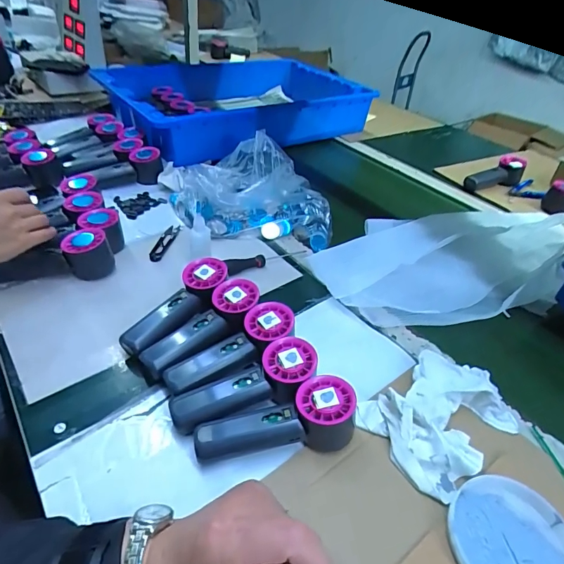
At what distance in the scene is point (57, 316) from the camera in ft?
1.694

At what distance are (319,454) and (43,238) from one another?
0.423 metres

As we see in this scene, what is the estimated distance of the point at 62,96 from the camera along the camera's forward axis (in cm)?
113.9

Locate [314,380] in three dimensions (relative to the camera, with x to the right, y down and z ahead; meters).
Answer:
(0.033, 0.099, 0.402)

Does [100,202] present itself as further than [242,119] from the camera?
No

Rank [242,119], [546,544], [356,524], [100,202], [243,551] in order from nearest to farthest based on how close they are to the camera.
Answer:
[243,551]
[546,544]
[356,524]
[100,202]
[242,119]

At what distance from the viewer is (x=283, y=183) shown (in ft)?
2.401

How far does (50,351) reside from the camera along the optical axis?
1.566ft

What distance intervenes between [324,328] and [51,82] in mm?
1122

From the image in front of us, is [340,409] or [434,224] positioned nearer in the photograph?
[340,409]

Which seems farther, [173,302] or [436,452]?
[173,302]

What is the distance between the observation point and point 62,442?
388 millimetres

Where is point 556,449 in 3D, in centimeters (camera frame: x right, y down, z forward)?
(28.7, 17.5, 42.1)

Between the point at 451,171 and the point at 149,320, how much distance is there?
2.834 feet

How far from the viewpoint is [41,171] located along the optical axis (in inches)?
29.05

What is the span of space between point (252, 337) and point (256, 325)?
0.049ft

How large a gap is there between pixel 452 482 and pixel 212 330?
29.1 cm

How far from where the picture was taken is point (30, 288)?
0.548 metres

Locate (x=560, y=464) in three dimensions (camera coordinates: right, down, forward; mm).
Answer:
(280, 184, 404)

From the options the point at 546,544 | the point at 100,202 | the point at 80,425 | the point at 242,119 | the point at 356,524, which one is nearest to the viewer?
the point at 546,544

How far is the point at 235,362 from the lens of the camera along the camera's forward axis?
17.18 inches

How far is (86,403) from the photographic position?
42.4 cm

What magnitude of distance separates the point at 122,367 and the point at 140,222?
316 millimetres
